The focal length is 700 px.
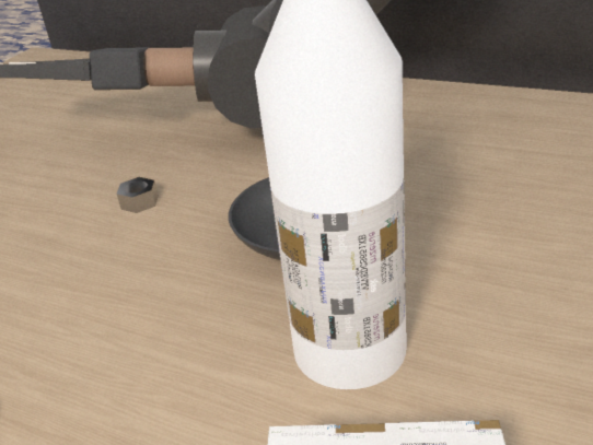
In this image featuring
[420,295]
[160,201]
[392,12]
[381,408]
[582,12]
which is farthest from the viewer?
[392,12]

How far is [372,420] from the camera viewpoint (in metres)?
0.49

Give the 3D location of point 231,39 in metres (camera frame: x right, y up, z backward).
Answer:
(-0.071, 0.198, -0.757)

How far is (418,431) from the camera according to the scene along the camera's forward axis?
15.06 inches

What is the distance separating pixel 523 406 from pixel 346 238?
0.585 ft

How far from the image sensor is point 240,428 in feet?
1.61

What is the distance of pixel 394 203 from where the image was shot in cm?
44.2

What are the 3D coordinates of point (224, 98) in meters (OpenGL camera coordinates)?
(-0.080, 0.138, -0.777)

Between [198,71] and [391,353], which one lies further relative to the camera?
[198,71]

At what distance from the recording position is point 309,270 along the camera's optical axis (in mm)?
459

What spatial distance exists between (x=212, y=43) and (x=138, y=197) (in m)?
0.19

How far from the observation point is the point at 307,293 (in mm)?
471

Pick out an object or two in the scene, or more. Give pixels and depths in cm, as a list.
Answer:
- nut (137, 195): 73.9 cm

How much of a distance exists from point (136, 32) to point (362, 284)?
90.2 centimetres

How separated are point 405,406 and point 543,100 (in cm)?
52.8

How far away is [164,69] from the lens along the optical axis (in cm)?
79.3

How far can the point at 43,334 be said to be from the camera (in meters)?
0.60

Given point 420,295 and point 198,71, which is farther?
point 198,71
